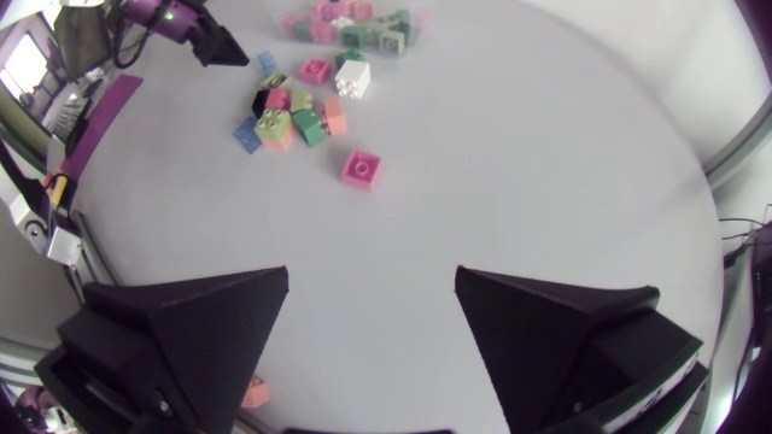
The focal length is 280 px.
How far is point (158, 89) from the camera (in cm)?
40.8
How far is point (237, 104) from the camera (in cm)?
35.3
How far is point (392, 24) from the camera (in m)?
0.30
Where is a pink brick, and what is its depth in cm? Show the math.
Pixel: (360, 170)
Endpoints: (345, 165), (377, 174)
Size in the image = √((377 - 345)² + (174 - 165)²) = 33 px
Physical size ≈ 3.4 cm
Depth = focal length · physical size / size in the image = 280 · 3.4 / 33 = 28.8 cm
